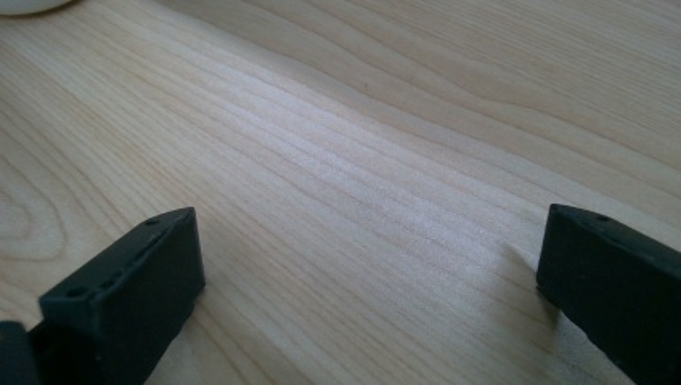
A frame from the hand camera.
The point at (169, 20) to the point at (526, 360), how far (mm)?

172 mm

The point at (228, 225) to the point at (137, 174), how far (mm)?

36 mm

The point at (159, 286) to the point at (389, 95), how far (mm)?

95 mm

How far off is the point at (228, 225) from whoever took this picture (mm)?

102 mm

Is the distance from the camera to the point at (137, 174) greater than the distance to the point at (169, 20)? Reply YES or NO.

NO

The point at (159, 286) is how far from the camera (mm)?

63 mm

